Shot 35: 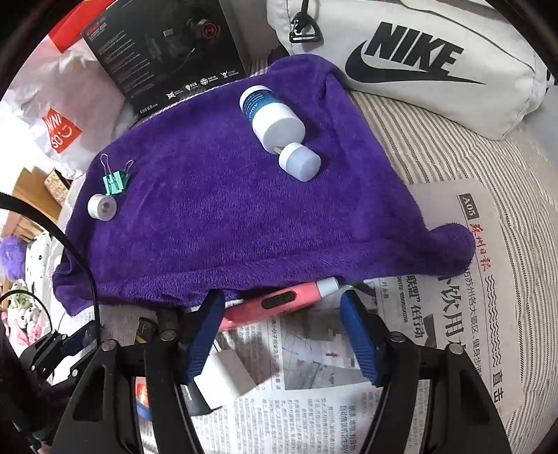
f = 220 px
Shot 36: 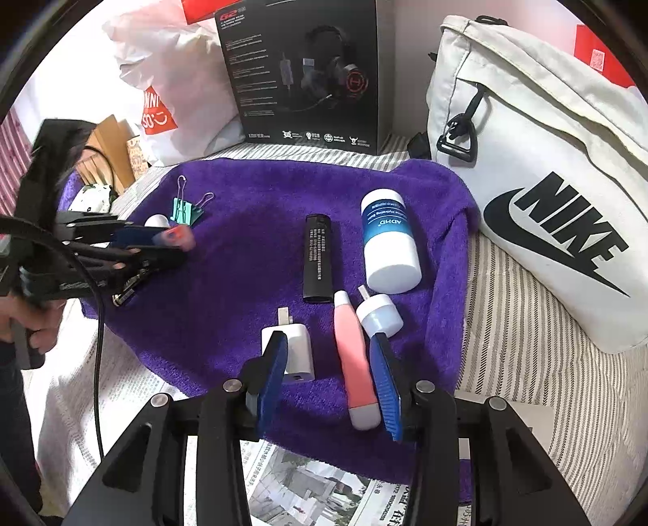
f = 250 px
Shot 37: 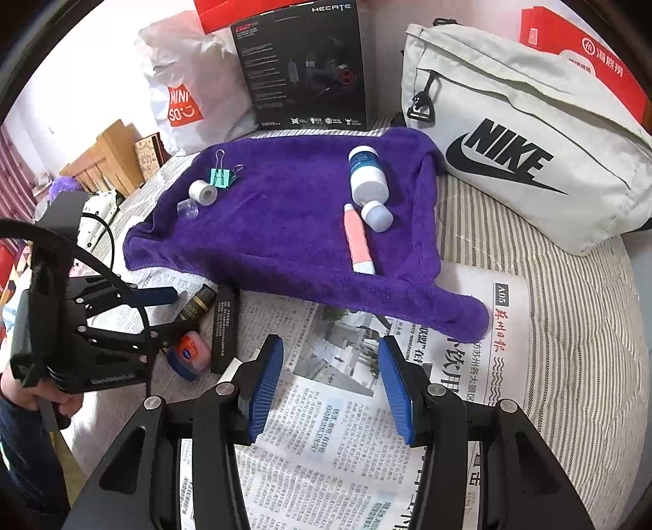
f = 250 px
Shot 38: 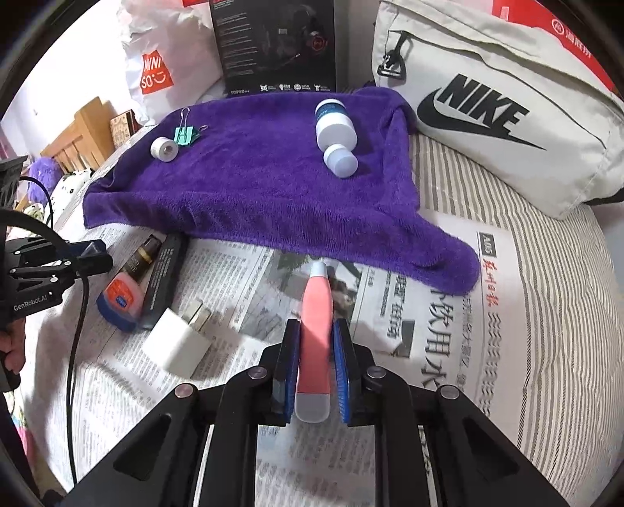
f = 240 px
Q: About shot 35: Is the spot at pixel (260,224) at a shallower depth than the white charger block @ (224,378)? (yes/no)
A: no
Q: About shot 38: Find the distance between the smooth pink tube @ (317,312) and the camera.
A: about 0.123 m
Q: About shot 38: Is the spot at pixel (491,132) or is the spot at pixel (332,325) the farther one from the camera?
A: the spot at pixel (491,132)
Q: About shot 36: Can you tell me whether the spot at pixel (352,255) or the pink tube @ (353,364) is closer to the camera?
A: the pink tube @ (353,364)
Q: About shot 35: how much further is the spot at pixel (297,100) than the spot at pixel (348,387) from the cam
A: about 0.100 m
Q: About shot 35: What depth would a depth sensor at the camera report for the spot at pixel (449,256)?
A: about 0.087 m
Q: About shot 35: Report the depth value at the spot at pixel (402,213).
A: about 0.094 m
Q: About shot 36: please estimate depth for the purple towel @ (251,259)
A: about 0.199 m
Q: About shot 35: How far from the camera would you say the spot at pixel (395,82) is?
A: about 0.159 m
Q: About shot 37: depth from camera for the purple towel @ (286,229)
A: about 0.246 m
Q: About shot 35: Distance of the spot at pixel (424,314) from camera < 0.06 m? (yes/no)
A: no
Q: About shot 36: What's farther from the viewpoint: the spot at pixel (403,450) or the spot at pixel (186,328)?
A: the spot at pixel (186,328)
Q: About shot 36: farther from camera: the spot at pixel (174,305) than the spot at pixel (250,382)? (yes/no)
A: yes
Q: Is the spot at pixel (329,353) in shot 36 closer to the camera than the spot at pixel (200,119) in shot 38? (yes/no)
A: yes
